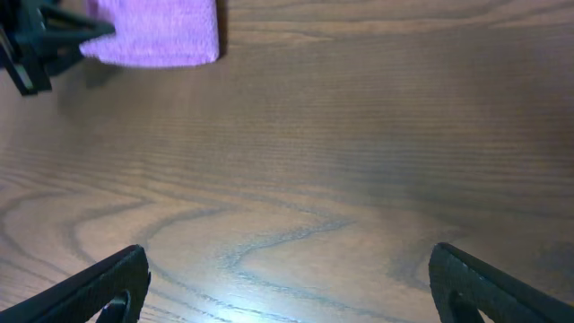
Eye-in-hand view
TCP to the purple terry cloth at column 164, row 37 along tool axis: 0.26 meters
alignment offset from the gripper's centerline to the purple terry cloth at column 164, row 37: left by 0.13 meters, up by 0.06 meters
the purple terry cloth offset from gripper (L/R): left by 0.13 meters
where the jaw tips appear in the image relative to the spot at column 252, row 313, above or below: above
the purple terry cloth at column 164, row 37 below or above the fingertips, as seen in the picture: above
